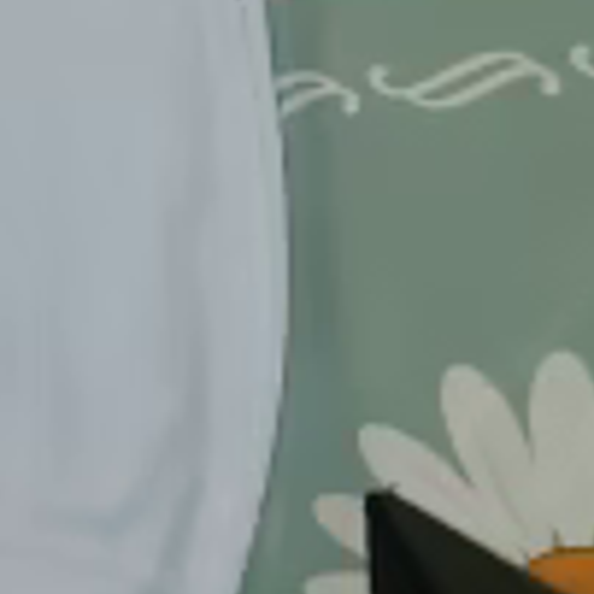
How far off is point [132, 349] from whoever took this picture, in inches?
11.6

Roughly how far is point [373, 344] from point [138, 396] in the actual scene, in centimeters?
5.5

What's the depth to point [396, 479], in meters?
0.291

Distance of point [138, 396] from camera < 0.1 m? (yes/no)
no

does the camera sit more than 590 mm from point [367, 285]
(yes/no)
no

